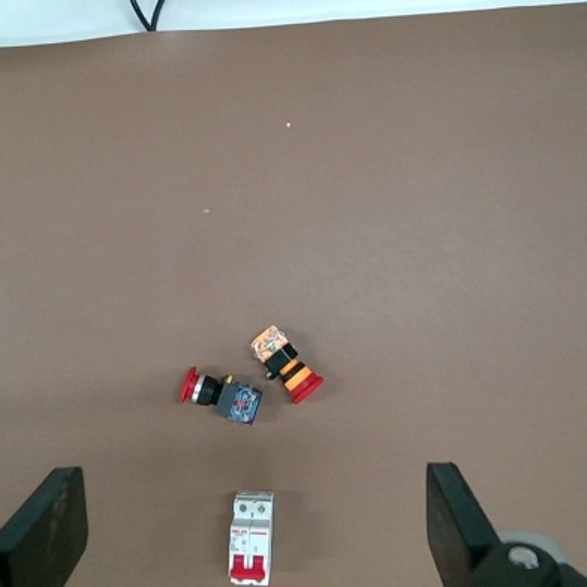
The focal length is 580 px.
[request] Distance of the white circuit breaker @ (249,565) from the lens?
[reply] 0.52 m
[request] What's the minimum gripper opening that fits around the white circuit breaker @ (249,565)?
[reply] 0.04 m
